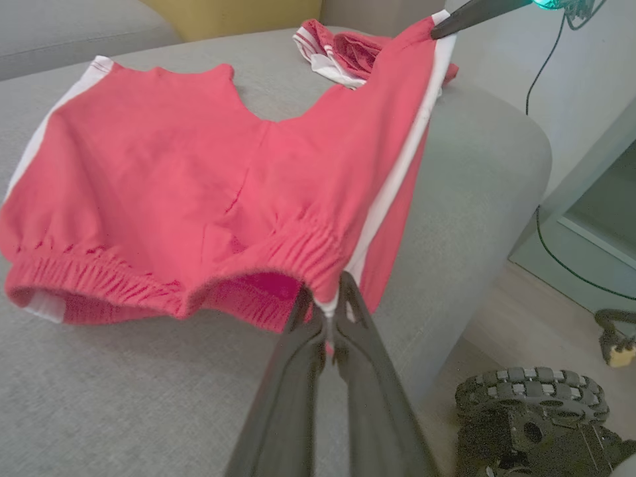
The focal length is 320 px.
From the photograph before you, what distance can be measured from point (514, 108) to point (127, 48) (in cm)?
66.6

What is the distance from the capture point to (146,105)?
0.999ft

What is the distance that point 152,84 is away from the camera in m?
0.328

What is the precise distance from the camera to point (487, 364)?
0.629 m

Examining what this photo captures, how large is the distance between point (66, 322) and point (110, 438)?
0.065 metres

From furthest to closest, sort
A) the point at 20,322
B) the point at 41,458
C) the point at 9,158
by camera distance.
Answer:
the point at 9,158 > the point at 20,322 > the point at 41,458

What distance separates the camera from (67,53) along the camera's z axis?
0.493 metres

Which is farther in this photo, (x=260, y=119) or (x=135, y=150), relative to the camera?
(x=260, y=119)

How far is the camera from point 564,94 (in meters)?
0.768

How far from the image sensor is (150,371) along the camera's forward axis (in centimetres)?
17.2

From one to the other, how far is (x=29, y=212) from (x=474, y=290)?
327mm

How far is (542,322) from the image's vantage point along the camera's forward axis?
721mm

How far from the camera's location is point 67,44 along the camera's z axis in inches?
19.38

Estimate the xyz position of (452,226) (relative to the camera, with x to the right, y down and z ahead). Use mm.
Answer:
(132, -11, 314)

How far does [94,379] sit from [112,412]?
0.020m

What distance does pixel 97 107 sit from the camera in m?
0.287

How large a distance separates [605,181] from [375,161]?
0.840 meters

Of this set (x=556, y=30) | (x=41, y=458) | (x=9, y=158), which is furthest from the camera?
(x=556, y=30)

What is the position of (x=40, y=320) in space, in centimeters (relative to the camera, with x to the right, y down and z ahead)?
(-15.2, 4.5, 17.4)

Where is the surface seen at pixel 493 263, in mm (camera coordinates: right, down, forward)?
(173, 25, 313)

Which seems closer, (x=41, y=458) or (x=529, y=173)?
(x=41, y=458)

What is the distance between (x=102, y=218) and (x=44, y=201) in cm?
3.4

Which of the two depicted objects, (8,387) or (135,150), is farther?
(135,150)
